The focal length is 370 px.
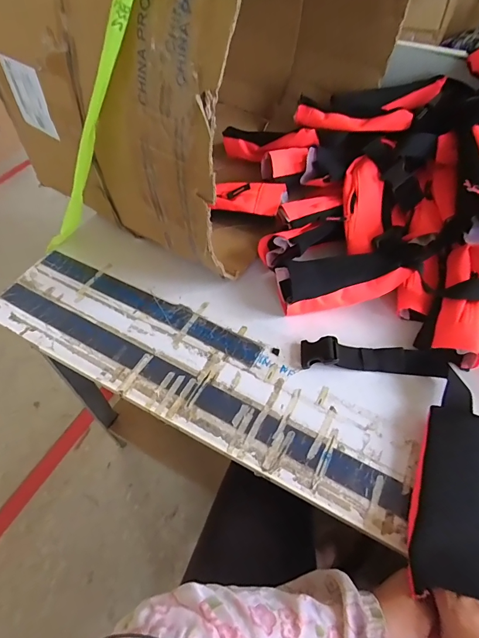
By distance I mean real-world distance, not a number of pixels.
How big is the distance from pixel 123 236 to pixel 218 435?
436 millimetres

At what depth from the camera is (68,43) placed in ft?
1.448

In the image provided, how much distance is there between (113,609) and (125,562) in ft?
0.342

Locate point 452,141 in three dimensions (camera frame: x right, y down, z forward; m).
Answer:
(0.363, -0.302, 0.633)

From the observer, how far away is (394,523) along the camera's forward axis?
0.444 m

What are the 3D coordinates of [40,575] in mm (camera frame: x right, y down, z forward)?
(-540, 694, 1008)

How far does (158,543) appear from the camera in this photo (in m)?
1.070

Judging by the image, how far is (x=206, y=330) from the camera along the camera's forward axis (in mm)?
603

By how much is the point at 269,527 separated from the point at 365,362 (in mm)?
277

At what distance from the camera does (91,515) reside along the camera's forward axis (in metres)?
1.084

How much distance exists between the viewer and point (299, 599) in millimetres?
352

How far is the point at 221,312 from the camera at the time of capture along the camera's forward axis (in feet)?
2.054

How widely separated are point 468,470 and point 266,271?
410 mm

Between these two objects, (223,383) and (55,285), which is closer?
(223,383)

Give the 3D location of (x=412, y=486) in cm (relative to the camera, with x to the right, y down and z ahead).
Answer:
(21.7, 21.0, 46.7)

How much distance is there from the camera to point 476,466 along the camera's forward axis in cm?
46.0

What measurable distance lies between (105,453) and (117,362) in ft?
2.537

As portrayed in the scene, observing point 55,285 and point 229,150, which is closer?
point 55,285

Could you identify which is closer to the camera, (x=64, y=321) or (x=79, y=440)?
(x=64, y=321)

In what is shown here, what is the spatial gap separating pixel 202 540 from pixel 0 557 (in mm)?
863

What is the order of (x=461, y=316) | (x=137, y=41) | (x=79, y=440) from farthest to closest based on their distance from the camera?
(x=79, y=440) → (x=461, y=316) → (x=137, y=41)

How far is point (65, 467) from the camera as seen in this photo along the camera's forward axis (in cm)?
117.5

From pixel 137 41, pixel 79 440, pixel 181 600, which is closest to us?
pixel 181 600
